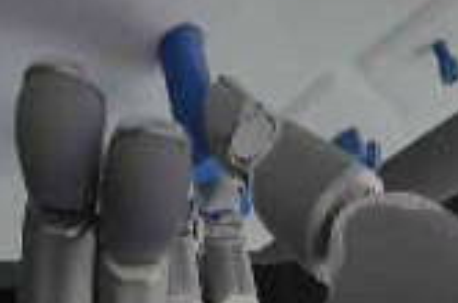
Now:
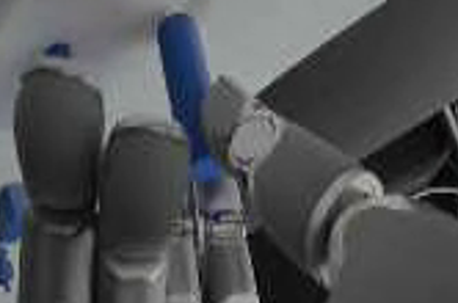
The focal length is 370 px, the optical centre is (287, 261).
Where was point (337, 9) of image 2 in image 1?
out of view
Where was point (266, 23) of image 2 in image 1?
out of view
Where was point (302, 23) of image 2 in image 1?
out of view
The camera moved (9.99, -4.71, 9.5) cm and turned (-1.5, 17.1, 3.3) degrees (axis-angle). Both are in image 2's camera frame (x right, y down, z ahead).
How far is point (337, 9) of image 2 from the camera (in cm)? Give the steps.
Match in image 1: out of view, so can't triangulate
Depth by eye ~ 18.7 cm
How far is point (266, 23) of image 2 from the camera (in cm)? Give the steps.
Match in image 1: out of view, so can't triangulate
Depth by eye ~ 16.7 cm
